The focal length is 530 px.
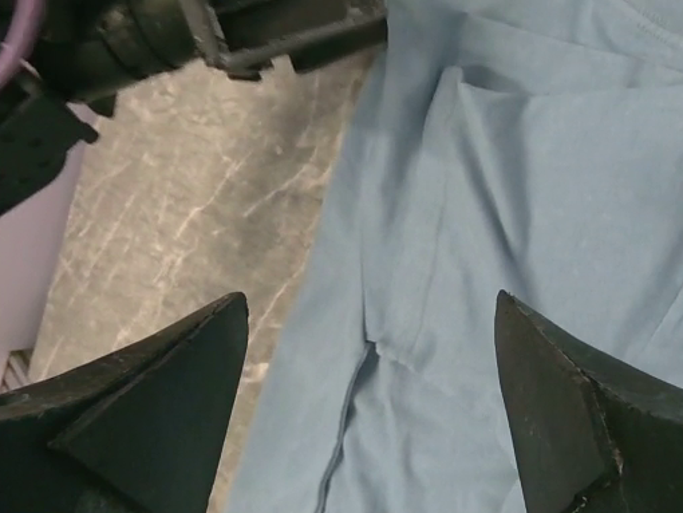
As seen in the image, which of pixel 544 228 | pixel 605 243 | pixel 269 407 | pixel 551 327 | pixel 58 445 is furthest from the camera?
pixel 269 407

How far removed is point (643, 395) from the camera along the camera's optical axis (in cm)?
7.4

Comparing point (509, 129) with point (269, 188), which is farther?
point (269, 188)

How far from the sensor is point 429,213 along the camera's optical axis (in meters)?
0.340

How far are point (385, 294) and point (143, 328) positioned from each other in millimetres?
312

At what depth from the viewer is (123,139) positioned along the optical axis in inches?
23.56

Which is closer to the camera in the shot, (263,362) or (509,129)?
(509,129)

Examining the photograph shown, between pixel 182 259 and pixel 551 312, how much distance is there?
355 millimetres

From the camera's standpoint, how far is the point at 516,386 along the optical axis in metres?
0.120

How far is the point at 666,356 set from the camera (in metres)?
0.248

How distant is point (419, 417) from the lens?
0.336 meters

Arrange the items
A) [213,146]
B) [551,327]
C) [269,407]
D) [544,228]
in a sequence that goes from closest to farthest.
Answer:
1. [551,327]
2. [544,228]
3. [269,407]
4. [213,146]

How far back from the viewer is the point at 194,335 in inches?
4.49

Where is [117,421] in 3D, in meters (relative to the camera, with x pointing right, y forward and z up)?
(-0.034, 0.083, -0.025)

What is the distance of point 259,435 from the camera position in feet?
1.412

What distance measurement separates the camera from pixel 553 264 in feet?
0.939

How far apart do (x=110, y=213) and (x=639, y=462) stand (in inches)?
24.77

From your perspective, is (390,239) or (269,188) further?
(269,188)

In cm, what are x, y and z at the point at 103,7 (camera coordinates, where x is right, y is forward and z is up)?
(-12.9, 29.2, 13.6)

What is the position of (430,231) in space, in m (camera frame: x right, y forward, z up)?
(0.058, 0.339, 0.017)

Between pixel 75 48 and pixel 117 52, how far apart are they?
22mm

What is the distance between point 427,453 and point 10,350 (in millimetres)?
677

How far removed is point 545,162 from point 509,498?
191mm
